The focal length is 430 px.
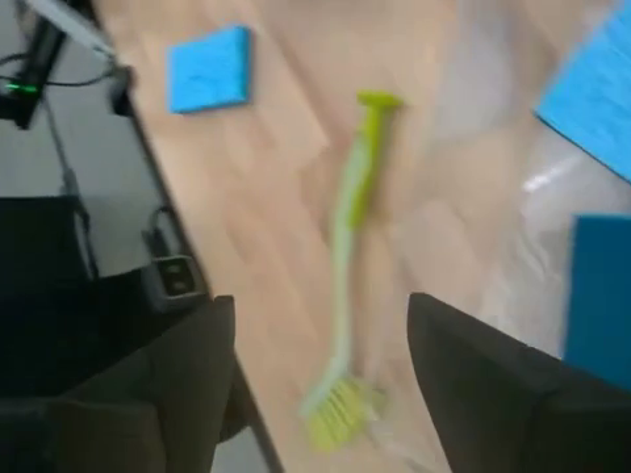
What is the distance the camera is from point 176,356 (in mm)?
69

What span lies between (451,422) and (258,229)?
1.012ft

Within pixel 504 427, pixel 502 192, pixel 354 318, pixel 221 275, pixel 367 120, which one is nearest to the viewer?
pixel 504 427

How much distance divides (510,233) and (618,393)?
20.8 centimetres

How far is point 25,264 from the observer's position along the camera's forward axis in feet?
6.920

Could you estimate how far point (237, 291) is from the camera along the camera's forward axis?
0.402 meters

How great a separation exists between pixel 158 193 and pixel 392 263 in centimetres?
29.4

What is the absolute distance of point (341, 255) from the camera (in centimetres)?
31.1

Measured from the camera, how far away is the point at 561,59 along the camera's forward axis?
23.8cm

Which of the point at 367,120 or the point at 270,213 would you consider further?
the point at 270,213

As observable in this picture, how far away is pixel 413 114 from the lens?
0.289 meters

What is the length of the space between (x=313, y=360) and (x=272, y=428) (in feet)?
0.291

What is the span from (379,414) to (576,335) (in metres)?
0.149

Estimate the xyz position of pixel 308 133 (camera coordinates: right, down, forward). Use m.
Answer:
(-0.007, -0.082, 0.342)

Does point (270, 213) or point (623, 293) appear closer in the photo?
point (623, 293)

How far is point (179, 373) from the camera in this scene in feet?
0.211

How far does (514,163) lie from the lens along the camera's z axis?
0.255 m

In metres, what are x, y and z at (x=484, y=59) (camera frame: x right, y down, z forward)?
(0.099, -0.105, 0.261)

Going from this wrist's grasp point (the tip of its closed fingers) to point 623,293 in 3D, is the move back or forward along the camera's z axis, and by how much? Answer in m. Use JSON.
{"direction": "forward", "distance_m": 0.096}

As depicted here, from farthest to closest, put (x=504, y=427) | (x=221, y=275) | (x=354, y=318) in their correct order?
(x=221, y=275), (x=354, y=318), (x=504, y=427)

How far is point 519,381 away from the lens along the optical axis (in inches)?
2.60

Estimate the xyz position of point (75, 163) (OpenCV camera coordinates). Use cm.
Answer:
(-143.1, -43.5, 243.7)

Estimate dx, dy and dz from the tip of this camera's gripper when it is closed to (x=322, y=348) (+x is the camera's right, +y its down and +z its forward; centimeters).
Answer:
(0.3, 7.1, 23.6)

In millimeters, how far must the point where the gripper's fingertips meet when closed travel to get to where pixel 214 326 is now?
34

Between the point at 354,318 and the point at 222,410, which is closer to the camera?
the point at 222,410

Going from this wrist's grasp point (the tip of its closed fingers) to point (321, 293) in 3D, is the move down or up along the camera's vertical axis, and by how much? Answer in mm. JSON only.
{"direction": "down", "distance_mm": 26}

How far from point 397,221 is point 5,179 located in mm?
3681
